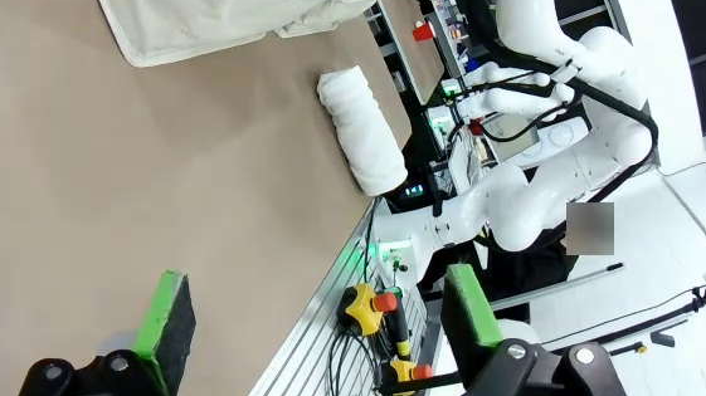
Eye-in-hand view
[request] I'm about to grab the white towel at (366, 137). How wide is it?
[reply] 8.1 cm.
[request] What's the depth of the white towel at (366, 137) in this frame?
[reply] 71.3 cm.
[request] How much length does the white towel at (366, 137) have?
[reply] 20.7 cm.
